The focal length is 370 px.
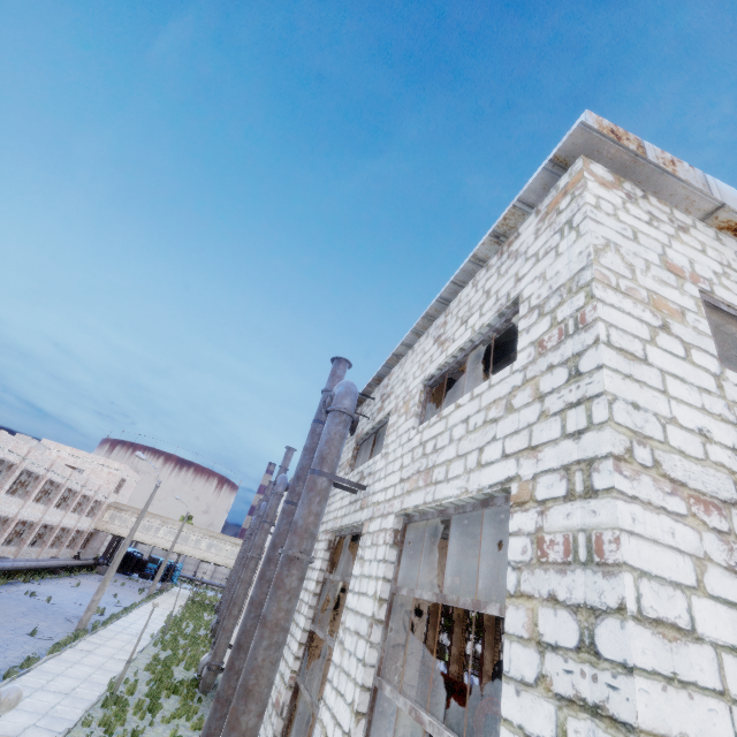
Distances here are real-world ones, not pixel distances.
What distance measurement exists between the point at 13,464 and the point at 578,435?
125 ft

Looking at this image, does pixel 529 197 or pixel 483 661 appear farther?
pixel 483 661

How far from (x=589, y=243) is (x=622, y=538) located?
2.88m

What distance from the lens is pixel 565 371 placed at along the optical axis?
11.2ft

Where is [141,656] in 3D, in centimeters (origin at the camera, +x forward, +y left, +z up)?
(2023, 1249, -1584)

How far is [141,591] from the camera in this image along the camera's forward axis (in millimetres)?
39750

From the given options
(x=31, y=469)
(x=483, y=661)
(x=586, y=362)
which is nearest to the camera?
(x=586, y=362)

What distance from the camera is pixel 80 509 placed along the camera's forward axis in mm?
41938

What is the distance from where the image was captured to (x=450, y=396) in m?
9.98

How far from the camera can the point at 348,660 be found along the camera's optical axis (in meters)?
5.54

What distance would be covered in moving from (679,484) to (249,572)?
19847 mm

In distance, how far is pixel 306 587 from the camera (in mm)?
9828

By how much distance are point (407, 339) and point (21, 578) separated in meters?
39.9

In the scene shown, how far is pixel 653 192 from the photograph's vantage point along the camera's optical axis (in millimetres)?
4848

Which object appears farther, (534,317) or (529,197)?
(529,197)

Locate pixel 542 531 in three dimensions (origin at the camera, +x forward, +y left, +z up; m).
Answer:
(2.94, -1.39, -1.30)

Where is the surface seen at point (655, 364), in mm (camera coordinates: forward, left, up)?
(3254, -2537, 36)

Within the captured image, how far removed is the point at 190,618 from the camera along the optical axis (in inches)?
1309

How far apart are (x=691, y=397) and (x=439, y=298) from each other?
4.72 metres

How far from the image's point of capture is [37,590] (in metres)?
28.4

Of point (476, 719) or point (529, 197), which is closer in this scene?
point (529, 197)

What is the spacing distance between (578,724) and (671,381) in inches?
104

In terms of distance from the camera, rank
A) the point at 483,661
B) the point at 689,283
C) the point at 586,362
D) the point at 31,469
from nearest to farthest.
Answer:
the point at 586,362 → the point at 689,283 → the point at 483,661 → the point at 31,469
